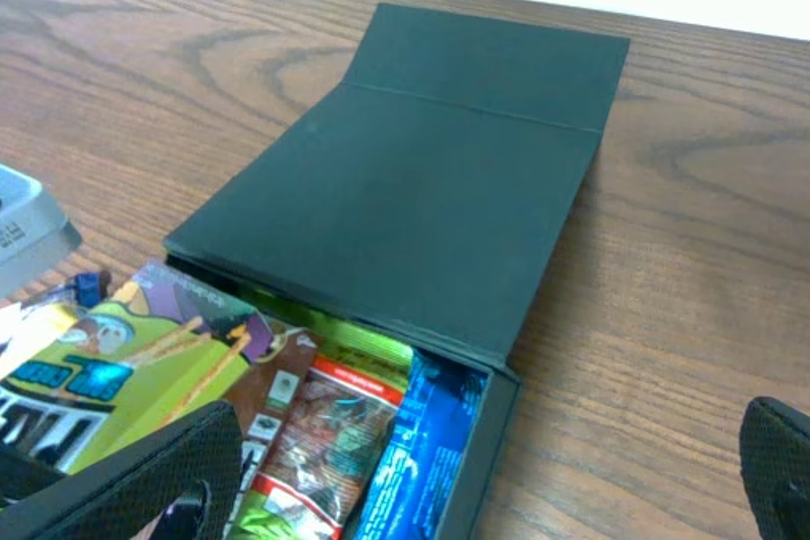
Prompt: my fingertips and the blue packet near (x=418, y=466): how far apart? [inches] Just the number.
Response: 7.2

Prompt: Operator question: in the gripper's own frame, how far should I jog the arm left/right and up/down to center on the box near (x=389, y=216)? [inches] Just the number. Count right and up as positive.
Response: (-2.1, -1.3)

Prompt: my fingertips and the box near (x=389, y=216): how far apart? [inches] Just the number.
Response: 8.2

